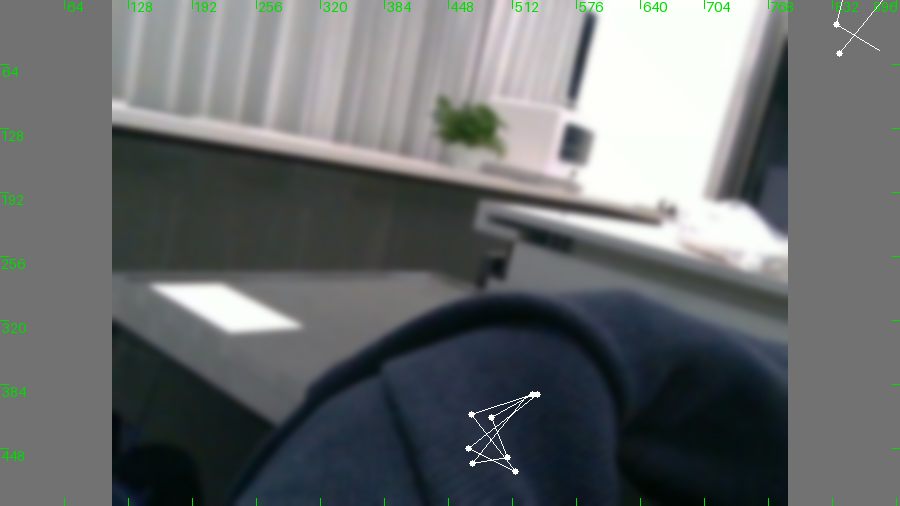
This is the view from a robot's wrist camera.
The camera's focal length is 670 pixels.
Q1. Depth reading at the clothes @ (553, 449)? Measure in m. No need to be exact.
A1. 0.07 m

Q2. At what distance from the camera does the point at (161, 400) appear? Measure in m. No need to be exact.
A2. 0.44 m

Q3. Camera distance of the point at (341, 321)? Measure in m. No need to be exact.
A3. 0.63 m

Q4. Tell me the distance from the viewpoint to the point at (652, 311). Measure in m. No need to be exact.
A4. 0.08 m

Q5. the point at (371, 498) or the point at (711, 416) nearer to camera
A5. the point at (371, 498)

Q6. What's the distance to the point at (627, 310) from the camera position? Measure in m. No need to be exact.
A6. 0.08 m

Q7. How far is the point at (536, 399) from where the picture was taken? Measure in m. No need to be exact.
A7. 0.07 m

